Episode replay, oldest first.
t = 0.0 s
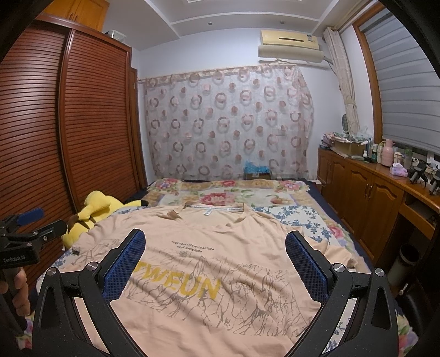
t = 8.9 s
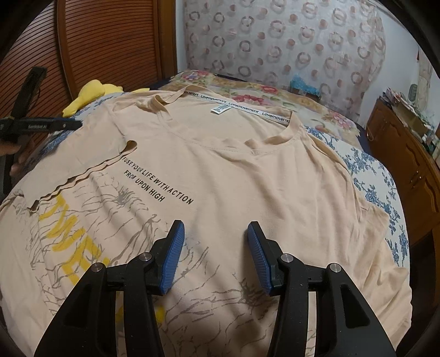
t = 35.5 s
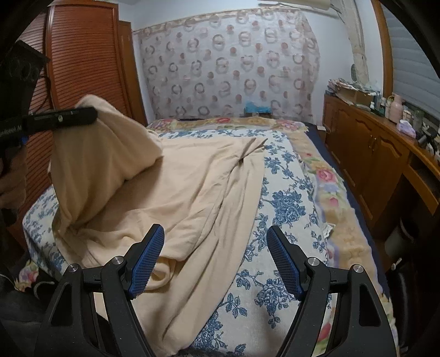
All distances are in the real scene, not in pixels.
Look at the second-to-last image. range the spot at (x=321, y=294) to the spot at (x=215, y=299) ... 0.06 m.
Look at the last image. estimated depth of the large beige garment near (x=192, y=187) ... 0.25 m.
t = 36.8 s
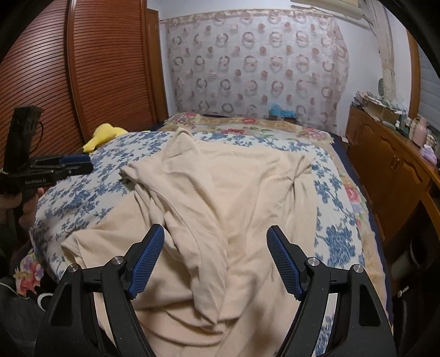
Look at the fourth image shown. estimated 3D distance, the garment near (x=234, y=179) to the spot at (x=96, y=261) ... 0.23 m.
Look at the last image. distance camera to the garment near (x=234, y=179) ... 0.27 m.
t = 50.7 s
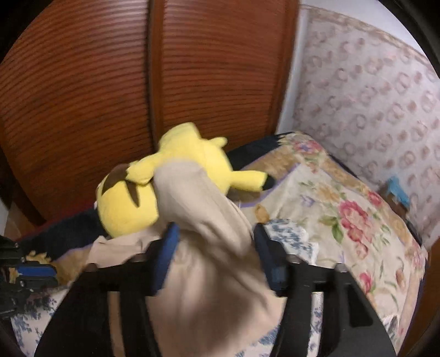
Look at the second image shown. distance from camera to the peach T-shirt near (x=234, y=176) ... 0.16 m.
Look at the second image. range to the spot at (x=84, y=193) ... 0.14 m.
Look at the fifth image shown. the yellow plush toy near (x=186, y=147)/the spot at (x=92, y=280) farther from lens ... The yellow plush toy near (x=186, y=147).
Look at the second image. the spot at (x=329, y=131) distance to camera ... 0.79 m.
